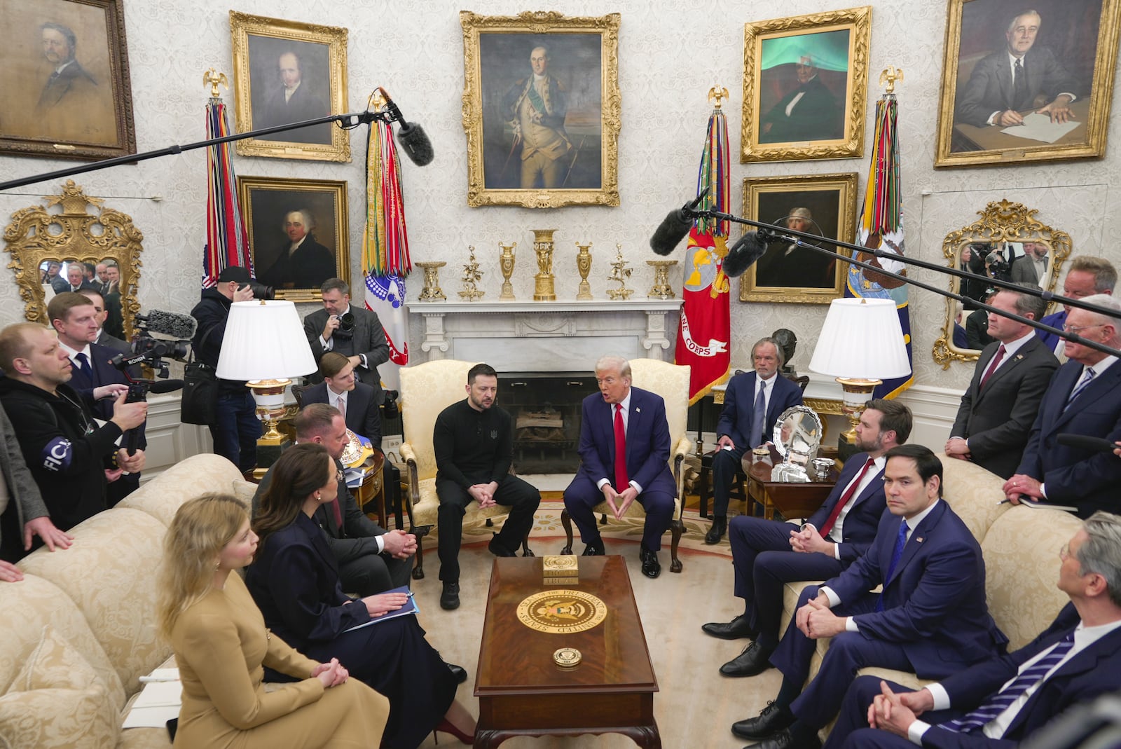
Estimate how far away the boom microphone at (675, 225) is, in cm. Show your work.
Opposite edges: (706, 187), (656, 253)
True size across the view: about 34.3 cm
Size in the image = sqrt((706 - 656)^2 + (253 - 187)^2) = 83 px
Focal length: about 710 px
Depth = focal length * true size / size in the image = 710 * 34.3 / 83 = 293.4 cm
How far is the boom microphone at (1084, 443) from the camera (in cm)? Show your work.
Opposite edges: (1056, 437), (1116, 448)
True size across the view: about 24.2 cm
Size in the image = sqrt((1116 - 1056)^2 + (448 - 437)^2) = 61 px
Depth = focal length * true size / size in the image = 710 * 24.2 / 61 = 281.7 cm
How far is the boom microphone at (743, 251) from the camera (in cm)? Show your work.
Opposite edges: (766, 232), (724, 273)
True size across the view: about 23.3 cm
Size in the image = sqrt((766 - 724)^2 + (273 - 232)^2) = 59 px
Depth = focal length * true size / size in the image = 710 * 23.3 / 59 = 280.4 cm
